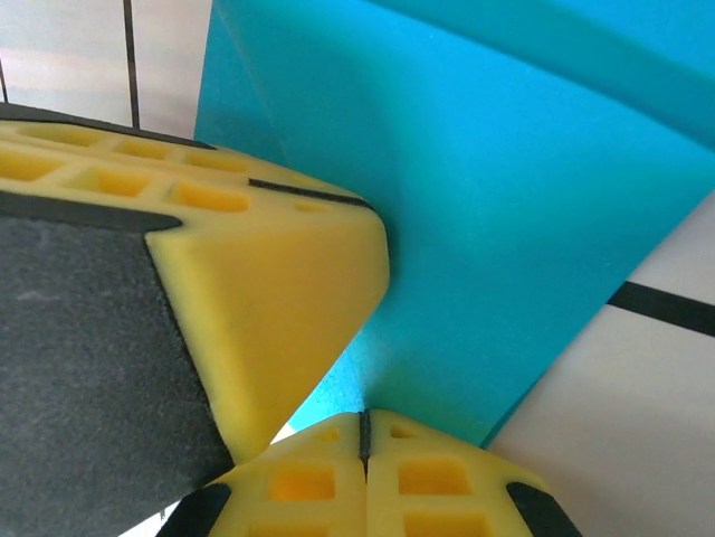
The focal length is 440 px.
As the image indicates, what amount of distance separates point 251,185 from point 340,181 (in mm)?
20

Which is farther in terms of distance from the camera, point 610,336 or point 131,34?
point 131,34

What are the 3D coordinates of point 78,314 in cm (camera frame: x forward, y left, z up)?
(4.5, 2.9, -0.4)

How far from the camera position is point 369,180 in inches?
3.17

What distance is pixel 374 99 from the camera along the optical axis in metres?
0.076

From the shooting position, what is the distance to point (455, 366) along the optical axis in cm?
7.9

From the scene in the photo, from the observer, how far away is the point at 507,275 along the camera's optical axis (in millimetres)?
69

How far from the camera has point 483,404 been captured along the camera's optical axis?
77 millimetres

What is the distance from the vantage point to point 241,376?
0.054 metres

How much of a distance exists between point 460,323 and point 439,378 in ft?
0.040

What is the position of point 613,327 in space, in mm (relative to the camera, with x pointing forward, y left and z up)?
(62, -37, -8)

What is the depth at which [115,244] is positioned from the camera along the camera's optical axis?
0.142 feet

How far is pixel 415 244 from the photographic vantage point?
78 millimetres

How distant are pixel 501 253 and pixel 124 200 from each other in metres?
0.053

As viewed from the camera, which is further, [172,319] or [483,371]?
[483,371]

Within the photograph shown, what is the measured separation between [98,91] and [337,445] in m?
0.126

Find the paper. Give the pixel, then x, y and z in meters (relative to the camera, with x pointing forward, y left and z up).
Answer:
(503, 224), at (0.068, -0.022, 0.007)

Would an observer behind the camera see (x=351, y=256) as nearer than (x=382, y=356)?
Yes
